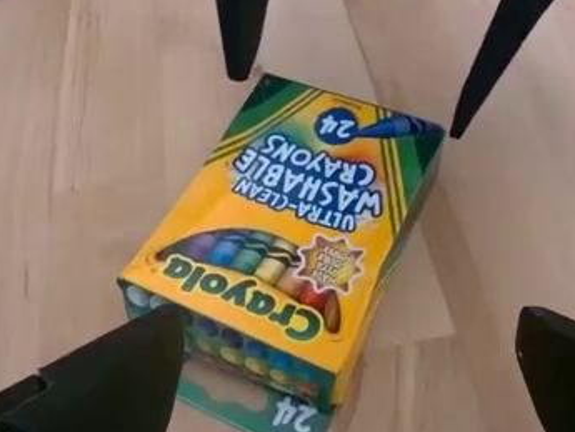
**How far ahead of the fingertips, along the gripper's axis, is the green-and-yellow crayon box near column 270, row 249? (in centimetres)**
approximately 5.6 centimetres

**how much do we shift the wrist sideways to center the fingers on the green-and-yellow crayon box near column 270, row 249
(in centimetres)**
left by 2.1 centimetres

